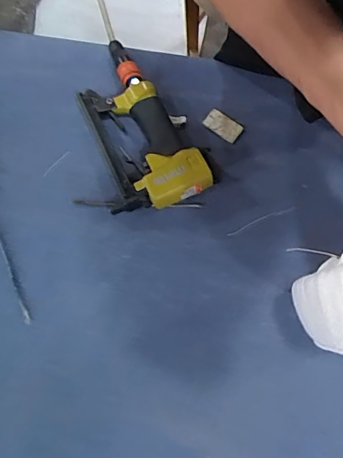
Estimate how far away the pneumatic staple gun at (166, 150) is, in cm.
57.2
